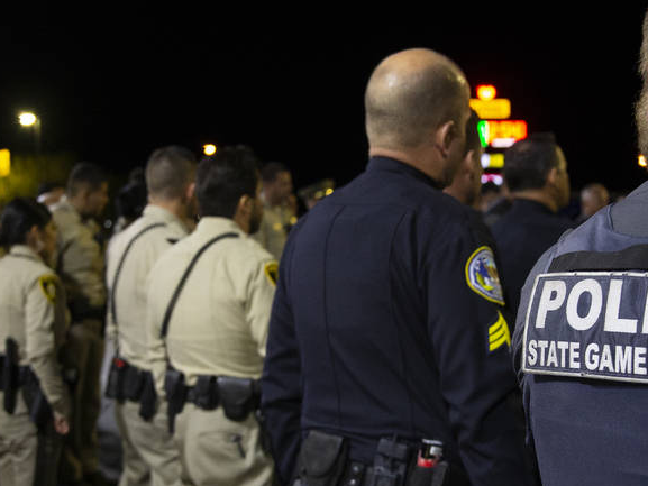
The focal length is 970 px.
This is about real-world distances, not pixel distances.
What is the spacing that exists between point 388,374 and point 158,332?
1.62 meters

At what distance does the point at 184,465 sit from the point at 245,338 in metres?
0.55

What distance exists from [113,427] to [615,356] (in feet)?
27.3

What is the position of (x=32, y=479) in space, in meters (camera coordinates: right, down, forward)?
(-1.42, 1.15, 4.60)

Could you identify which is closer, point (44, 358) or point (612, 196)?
point (44, 358)

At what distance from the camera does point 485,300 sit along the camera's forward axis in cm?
245

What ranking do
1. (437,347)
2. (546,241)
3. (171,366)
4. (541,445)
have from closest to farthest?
(541,445)
(437,347)
(171,366)
(546,241)

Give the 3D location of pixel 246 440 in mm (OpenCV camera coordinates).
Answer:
(-290, 740, 3587)

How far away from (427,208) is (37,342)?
2680mm

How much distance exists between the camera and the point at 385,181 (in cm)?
268

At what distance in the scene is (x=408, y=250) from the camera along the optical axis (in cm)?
250

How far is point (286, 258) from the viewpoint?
2.81m

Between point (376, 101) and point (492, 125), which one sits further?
point (492, 125)

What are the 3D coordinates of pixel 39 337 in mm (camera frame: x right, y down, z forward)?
(-1369, 454, 4601)

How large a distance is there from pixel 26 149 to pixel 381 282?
5267cm

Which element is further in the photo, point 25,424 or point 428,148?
point 25,424

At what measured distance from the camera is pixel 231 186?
12.8 ft

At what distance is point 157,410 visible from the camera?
14.1ft

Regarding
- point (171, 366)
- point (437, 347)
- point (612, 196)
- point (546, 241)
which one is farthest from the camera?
point (612, 196)

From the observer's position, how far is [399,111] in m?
2.74

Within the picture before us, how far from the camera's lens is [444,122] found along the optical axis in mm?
2758

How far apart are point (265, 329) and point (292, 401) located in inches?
29.8

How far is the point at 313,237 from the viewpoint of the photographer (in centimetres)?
270
